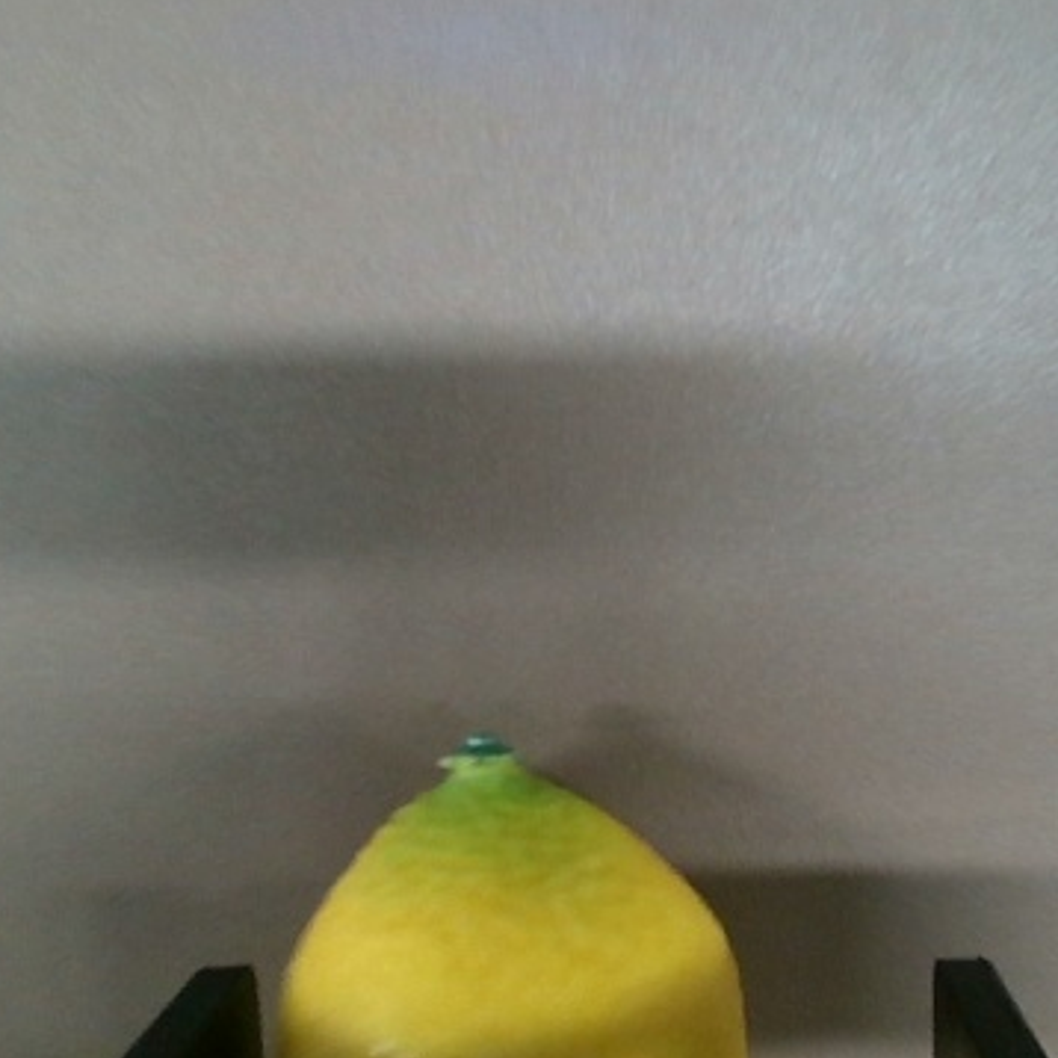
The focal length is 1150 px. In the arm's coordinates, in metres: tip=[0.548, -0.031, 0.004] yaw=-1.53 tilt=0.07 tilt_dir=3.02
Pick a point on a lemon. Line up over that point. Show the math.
Lemon: at (515, 1029)
Where the gripper would land: (600, 976)
Offset right in the picture ≈ -0.006 m
Offset up in the picture ≈ 0.018 m (measured parallel to the ground, though from here the point appears below the landing spot)
Picture right, in the arm's axes = (cos(yaw), sin(yaw)) = (cos(-1.53), sin(-1.53)) = (0.041, -0.999)
Picture up, in the arm's axes = (-sin(yaw), cos(yaw)) = (0.999, 0.041)
Move = offset right · picture right + offset up · picture up = -0.006 · (0.041, -0.999) + 0.018 · (0.999, 0.041) = (0.018, 0.007) m
Goal = tip + move = (0.548, -0.031) + (0.018, 0.007) = (0.566, -0.024) m
Length of the move = √(0.018² + 0.007²) = 0.019 m
Lined up already (within 0.02 m)? 0.019 < 0.02, so yes
